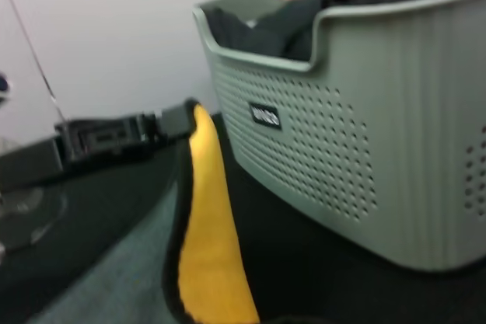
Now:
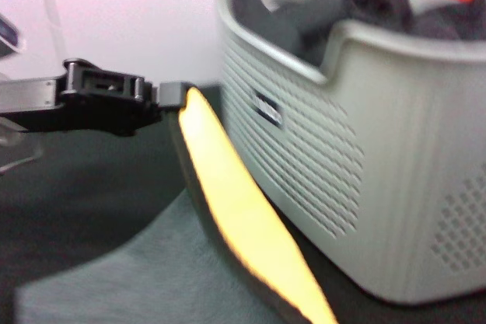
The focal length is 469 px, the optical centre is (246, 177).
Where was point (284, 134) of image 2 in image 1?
[284, 133]
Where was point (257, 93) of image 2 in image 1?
[252, 104]
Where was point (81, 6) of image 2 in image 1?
[68, 71]
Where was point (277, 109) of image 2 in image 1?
[272, 111]
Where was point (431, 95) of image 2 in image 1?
[421, 44]
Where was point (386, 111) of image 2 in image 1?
[381, 75]
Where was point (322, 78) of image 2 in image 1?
[308, 63]
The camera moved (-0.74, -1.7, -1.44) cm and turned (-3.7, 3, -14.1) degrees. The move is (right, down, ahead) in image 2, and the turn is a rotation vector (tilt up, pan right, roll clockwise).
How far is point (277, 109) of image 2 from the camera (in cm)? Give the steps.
In image 1: (272, 111)
Lens distortion: small
Corrected for the turn = (272, 111) rotated by (3.7, -3, 14.1) degrees = (267, 86)
Parallax in y = 86 - 109 = -23 px
Pixels from centre = 86 - 177 = -91 px
Depth = (focal length × move down - pixels from centre × move ahead) / parallax = (469 × (-1.7) - (-91) × (-1.44)) / (-23) = (-797.3 - 131.04) / (-23) = -928.34 / (-23) = 40.4 cm
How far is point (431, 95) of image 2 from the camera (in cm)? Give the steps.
In image 1: (421, 44)
Lens distortion: small
Corrected for the turn = (421, 44) rotated by (3.7, -3, 14.1) degrees = (427, 58)
Parallax in y = 58 - 95 = -37 px
Pixels from centre = 58 - 177 = -119 px
Depth = (focal length × move down - pixels from centre × move ahead) / parallax = (469 × (-1.7) - (-119) × (-1.44)) / (-37) = (-797.3 - 171.36) / (-37) = -968.66 / (-37) = 26.2 cm
